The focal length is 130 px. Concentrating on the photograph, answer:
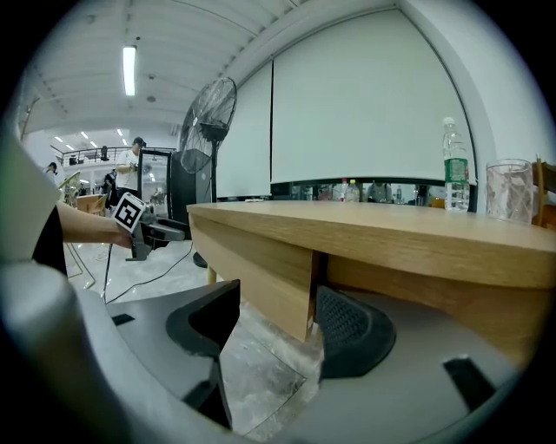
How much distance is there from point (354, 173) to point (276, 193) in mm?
846

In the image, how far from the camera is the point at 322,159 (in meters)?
0.992

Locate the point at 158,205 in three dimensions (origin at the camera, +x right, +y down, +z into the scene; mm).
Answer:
(-1395, -170, 1222)

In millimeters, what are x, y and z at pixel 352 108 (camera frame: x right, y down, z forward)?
(569, -851, 747)

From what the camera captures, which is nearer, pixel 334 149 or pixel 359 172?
pixel 359 172

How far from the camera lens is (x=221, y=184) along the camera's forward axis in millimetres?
2285

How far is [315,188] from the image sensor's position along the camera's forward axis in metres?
1.200

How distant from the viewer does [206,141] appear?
84.8 cm

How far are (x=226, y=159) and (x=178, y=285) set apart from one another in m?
2.091

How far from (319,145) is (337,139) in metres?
0.161

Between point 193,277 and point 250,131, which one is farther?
point 250,131

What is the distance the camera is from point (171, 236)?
276 millimetres

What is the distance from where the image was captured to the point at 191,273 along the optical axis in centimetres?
73.6

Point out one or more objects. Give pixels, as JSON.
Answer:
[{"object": "glass", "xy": [510, 192]}, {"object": "water bottle", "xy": [457, 170]}]

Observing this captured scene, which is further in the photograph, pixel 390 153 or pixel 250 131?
pixel 250 131

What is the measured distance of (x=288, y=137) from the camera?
1.186 meters

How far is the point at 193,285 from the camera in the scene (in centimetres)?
62.2

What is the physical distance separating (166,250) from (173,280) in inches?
25.15
